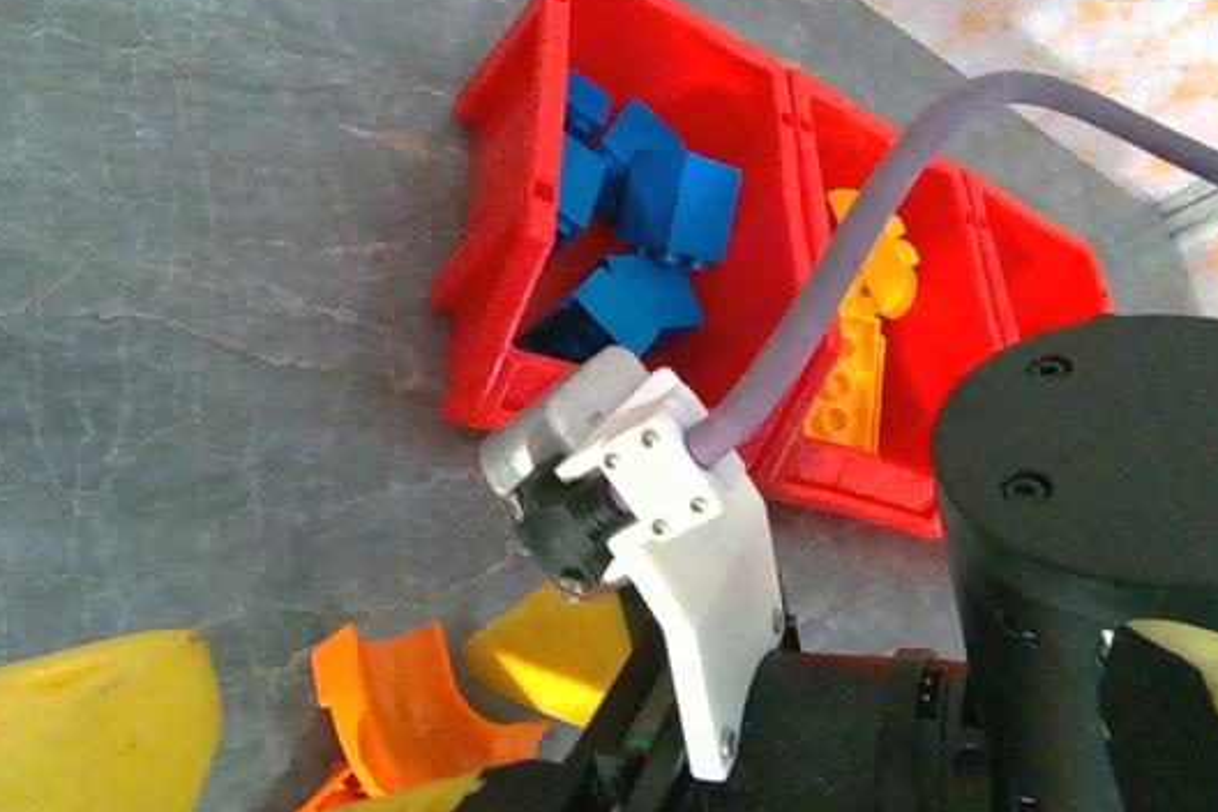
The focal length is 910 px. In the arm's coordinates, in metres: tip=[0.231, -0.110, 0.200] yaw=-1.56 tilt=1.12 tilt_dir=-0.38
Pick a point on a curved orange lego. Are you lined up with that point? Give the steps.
Curved orange lego: at (388, 704)
Going straight down, the gripper lands at: (192, 789)
Gap right in the picture ≈ 0.040 m
Gap up in the picture ≈ 0.022 m
Picture right, in the arm's axes = (cos(yaw), sin(yaw)) = (cos(-1.56), sin(-1.56)) = (0.011, -1.000)
Picture up, in the arm's axes = (-sin(yaw), cos(yaw)) = (1.000, 0.011)
Move = gap right * picture right + gap up * picture up = 0.040 * (0.011, -1.000) + 0.022 * (1.000, 0.011) = (0.022, -0.040) m
Goal = tip + move = (0.231, -0.110) + (0.022, -0.040) = (0.253, -0.150) m
Distance to move = sqrt(0.022^2 + (-0.040)^2) = 0.046 m
Lined up (within 0.02 m)? 0.046 >= 0.02, so no
